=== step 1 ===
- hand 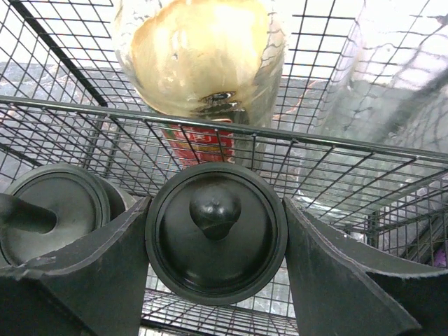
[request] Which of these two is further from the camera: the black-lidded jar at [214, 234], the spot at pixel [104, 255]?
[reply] The black-lidded jar at [214, 234]
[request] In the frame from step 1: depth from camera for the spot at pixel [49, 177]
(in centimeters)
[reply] 15.1 centimetres
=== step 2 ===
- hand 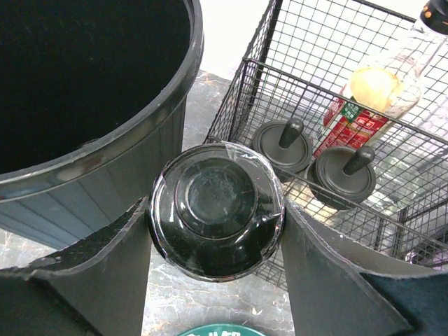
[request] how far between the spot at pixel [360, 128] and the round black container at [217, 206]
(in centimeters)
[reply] 23.1 centimetres
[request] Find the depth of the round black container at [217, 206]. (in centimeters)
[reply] 11.7 centimetres
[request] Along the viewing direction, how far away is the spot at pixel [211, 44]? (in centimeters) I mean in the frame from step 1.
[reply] 9.4 centimetres
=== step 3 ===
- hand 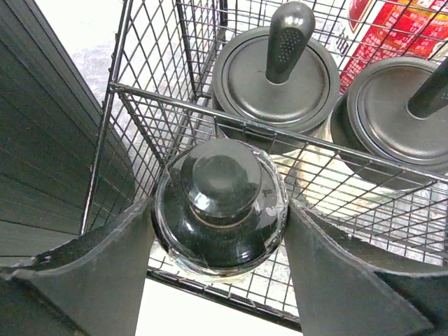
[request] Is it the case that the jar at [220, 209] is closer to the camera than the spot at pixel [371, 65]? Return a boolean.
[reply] True
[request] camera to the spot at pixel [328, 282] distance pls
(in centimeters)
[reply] 8.5 centimetres
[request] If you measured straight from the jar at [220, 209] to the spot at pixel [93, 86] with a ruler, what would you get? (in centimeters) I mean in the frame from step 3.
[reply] 27.9 centimetres
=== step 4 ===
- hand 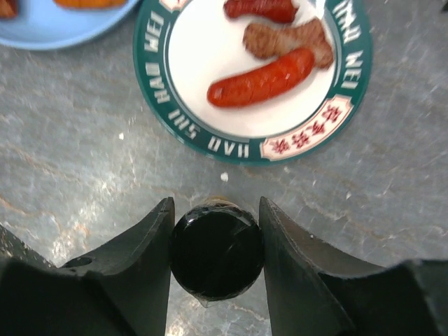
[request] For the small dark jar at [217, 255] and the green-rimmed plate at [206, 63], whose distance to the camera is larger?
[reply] The green-rimmed plate
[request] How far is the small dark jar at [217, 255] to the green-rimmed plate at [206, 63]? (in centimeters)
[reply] 19.1 centimetres
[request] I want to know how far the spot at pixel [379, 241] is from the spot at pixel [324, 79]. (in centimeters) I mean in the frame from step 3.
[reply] 17.2 centimetres
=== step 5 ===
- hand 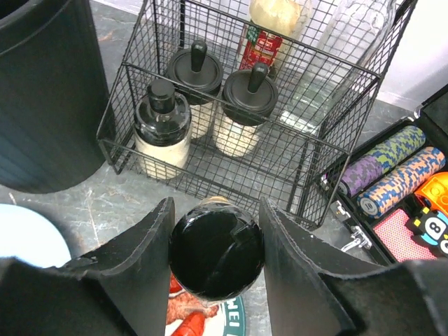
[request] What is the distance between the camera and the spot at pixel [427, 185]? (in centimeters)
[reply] 43.4 centimetres
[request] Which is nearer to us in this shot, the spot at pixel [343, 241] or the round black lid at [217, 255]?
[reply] The round black lid at [217, 255]
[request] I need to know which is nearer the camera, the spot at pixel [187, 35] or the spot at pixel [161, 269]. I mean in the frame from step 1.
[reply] The spot at pixel [187, 35]
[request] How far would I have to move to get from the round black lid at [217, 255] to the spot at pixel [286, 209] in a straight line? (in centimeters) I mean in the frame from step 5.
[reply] 32.6 centimetres
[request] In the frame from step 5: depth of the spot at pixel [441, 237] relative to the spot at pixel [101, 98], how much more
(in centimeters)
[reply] 7.5 centimetres
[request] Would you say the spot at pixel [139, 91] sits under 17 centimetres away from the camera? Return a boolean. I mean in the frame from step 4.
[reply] False
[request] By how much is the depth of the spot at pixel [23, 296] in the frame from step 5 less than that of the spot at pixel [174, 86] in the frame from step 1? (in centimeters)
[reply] 6.6 centimetres
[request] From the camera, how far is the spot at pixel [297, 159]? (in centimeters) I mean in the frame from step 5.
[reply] 47.0 centimetres
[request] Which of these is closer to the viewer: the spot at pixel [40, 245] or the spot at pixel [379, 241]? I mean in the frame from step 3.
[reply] The spot at pixel [40, 245]
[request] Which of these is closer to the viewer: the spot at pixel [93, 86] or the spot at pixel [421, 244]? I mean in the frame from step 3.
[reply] The spot at pixel [421, 244]
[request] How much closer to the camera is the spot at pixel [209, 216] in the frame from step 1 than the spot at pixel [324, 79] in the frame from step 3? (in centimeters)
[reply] 4.6 centimetres
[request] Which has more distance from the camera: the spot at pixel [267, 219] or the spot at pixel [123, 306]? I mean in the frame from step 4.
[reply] The spot at pixel [267, 219]
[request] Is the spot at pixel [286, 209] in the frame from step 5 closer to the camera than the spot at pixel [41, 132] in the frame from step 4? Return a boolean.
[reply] False
